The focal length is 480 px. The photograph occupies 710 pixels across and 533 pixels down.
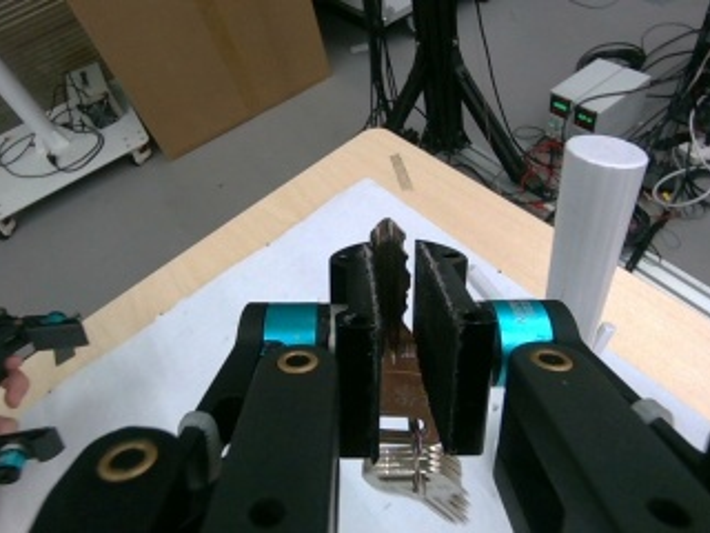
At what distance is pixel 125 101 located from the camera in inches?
78.94

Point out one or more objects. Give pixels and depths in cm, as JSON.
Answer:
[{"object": "post", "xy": [591, 223], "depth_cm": 13.4}]

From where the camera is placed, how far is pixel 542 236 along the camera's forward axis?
1.501 ft

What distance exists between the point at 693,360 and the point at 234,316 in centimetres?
37.8

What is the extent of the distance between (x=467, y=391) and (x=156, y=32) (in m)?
1.792

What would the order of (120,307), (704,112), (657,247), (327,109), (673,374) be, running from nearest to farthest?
1. (673,374)
2. (120,307)
3. (657,247)
4. (704,112)
5. (327,109)

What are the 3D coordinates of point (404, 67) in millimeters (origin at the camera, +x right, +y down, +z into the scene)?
(199, -802, 1948)

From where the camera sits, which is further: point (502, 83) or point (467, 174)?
point (502, 83)

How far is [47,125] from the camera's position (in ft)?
6.043

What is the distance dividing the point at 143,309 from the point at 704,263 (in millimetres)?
1199

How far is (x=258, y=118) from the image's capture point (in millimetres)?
1918

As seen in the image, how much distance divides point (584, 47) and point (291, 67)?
109.4 centimetres

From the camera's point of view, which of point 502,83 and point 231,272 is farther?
point 502,83

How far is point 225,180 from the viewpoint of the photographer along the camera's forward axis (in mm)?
1707

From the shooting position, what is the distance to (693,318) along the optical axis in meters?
0.381

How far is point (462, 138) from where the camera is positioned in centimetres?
150.9

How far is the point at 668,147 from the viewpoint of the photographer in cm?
132.1

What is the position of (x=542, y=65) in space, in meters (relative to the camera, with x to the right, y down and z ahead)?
(0.678, -0.729, 1.757)
